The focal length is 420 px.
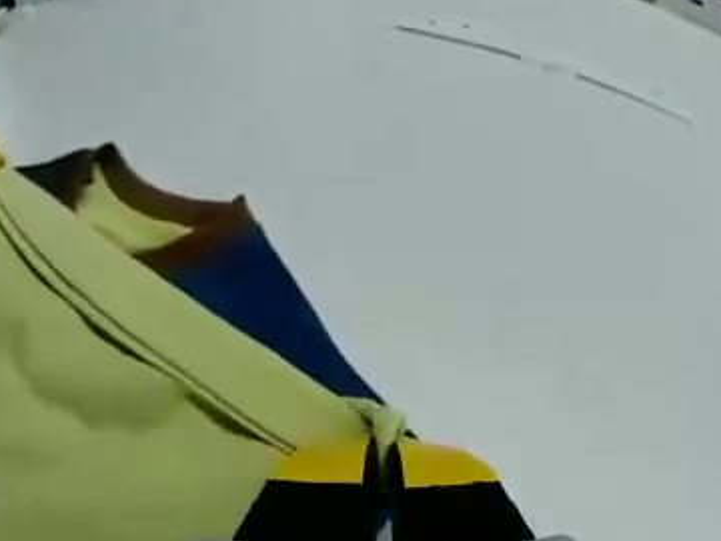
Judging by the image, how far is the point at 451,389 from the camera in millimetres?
140

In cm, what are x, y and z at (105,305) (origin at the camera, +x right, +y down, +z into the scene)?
(-11.2, 1.6, 16.2)

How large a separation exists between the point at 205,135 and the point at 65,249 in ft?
0.39

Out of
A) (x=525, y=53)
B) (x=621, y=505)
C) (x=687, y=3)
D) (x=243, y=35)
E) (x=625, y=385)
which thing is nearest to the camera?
(x=621, y=505)

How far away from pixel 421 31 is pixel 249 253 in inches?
12.21

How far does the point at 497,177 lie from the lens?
0.21 m

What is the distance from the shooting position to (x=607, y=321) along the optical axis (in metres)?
0.15

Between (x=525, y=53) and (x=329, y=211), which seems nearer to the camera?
(x=329, y=211)

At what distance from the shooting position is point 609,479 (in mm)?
112

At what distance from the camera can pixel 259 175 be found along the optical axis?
219 mm

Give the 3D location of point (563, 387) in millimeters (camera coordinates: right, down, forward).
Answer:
(72, 43, 136)

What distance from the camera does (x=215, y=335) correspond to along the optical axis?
0.511ft

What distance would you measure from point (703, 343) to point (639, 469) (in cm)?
7.1

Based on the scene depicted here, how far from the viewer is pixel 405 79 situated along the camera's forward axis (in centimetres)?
28.9

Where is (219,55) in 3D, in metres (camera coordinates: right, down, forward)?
(-0.134, -0.198, 0.343)

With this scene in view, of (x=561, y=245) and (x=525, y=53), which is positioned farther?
(x=525, y=53)

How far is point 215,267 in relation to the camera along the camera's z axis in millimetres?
171

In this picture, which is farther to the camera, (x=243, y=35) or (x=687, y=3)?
(x=687, y=3)

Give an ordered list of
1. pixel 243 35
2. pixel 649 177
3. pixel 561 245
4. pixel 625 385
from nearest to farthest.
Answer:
pixel 625 385, pixel 561 245, pixel 649 177, pixel 243 35

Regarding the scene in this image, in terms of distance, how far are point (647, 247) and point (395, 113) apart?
170mm

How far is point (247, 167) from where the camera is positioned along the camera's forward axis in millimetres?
224

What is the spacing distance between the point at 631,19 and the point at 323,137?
1.894ft

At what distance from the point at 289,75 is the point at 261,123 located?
2.86 inches
